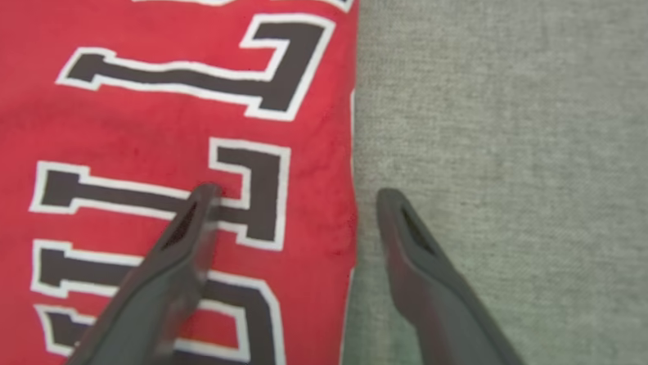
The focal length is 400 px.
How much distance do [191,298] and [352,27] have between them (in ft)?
0.247

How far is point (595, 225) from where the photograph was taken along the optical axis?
0.105 m

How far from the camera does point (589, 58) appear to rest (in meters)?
0.115

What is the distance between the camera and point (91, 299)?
8.9cm

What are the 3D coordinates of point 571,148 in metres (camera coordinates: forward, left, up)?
(0.109, -0.066, 0.009)

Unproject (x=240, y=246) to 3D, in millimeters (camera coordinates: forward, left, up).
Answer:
(88, 19, -14)

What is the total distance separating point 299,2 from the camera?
0.099 m

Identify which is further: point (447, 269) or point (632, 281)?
point (632, 281)

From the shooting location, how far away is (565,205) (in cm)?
10.6

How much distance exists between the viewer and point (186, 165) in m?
0.095

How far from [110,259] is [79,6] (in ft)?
0.228

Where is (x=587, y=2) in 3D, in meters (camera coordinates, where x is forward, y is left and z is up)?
(0.120, -0.079, 0.054)

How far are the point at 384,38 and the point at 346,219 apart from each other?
5.9cm

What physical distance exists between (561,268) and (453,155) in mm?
39

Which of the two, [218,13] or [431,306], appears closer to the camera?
[431,306]

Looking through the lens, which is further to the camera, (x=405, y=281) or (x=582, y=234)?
(x=582, y=234)

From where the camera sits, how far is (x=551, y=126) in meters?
0.111

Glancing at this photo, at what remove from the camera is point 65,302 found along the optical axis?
3.51 inches

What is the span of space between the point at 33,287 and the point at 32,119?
42 mm

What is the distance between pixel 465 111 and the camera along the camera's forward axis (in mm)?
113
